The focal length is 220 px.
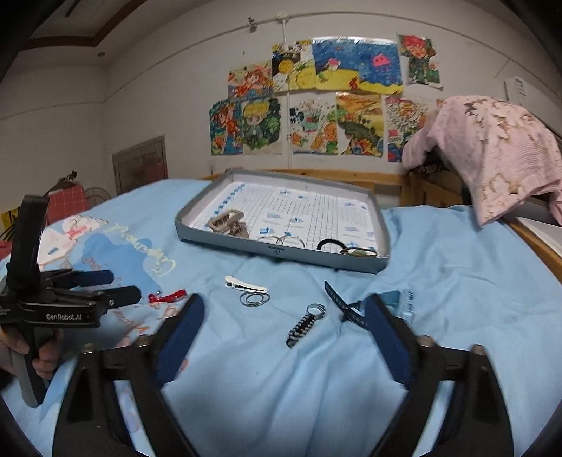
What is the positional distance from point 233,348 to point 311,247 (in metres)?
0.204

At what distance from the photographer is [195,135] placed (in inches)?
50.23

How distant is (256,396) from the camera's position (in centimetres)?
12.5

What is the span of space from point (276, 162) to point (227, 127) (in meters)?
0.403

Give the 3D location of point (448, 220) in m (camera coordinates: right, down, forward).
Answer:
(0.329, -0.035, 0.339)

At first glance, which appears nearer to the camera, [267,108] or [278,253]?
[278,253]

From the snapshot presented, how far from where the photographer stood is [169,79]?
3.789 ft

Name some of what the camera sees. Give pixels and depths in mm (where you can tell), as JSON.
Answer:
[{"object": "dark keychain", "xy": [303, 324], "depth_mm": 198}, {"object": "grey tray", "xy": [281, 251], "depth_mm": 298}, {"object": "black hair tie", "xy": [330, 241]}, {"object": "white hair clip", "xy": [244, 286], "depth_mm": 268}, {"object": "pink cloth", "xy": [492, 150]}, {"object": "blue watch", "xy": [351, 306], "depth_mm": 211}]

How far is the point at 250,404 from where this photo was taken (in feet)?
0.386

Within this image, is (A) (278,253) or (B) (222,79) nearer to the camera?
(A) (278,253)

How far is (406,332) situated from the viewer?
0.071 m

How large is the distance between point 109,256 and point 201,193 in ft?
0.717

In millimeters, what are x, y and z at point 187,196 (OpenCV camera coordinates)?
(-209, -90, 434)

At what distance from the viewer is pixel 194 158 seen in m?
1.348

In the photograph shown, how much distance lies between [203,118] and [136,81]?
1.024 metres

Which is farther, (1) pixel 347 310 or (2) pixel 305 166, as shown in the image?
(2) pixel 305 166

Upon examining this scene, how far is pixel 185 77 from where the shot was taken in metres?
1.120

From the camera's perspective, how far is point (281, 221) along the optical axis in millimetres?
386
